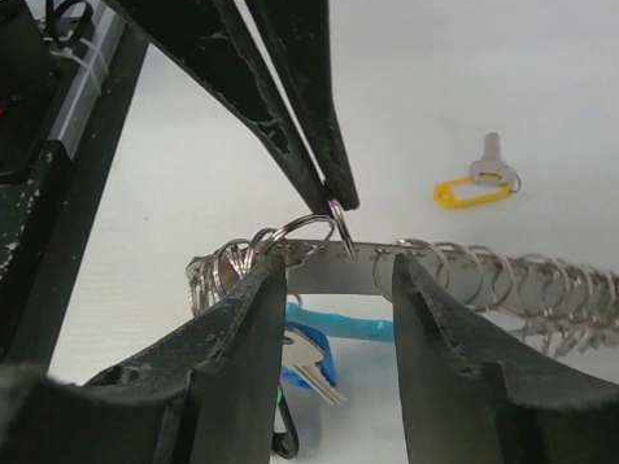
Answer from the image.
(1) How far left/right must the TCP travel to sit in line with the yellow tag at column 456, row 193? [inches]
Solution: right 2.8
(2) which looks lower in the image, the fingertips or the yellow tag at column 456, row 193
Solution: the fingertips
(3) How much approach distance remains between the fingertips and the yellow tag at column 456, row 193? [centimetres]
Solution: 13.8
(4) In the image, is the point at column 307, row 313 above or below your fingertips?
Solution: below
